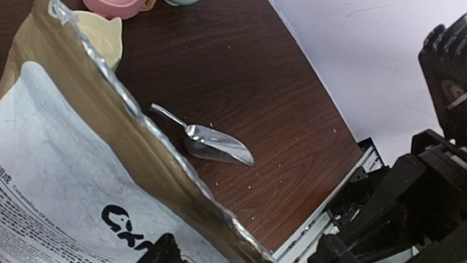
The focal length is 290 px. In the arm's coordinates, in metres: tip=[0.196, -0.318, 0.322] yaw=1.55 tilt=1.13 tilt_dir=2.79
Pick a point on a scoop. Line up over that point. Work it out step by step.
Scoop: at (209, 143)
Spot straight below the gripper: (112, 255)
Gap right in the image ≈ 0.105 m
Gap up in the image ≈ 0.177 m
Image right, in the arm's axes = (cos(yaw), sin(yaw)) = (cos(1.55), sin(1.55)) = (0.021, 1.000)
Image up, in the arm's axes = (-sin(yaw), cos(yaw)) = (-1.000, 0.021)
Move = gap right × image right + gap up × image up = 0.105 × (0.021, 1.000) + 0.177 × (-1.000, 0.021) = (-0.175, 0.109) m
Target = tip + move = (0.196, -0.318) + (-0.175, 0.109) = (0.021, -0.209) m
Length of the move = √((-0.175)² + 0.109²) = 0.206 m
Lined up to begin with (within 0.02 m)? 0.206 ≥ 0.02, so no
